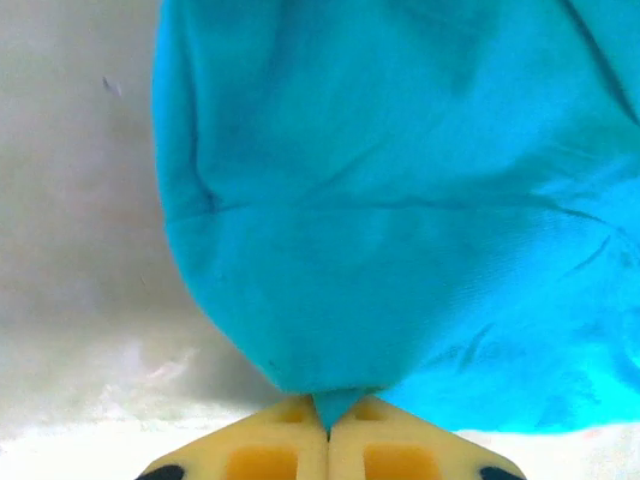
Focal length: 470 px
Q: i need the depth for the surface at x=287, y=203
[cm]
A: ~11.3 cm
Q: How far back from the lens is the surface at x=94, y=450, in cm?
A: ~11.0 cm
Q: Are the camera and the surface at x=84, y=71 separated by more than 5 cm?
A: yes
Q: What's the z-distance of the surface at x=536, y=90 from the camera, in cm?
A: ~14.2 cm
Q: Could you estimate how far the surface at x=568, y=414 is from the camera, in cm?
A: ~17.6 cm
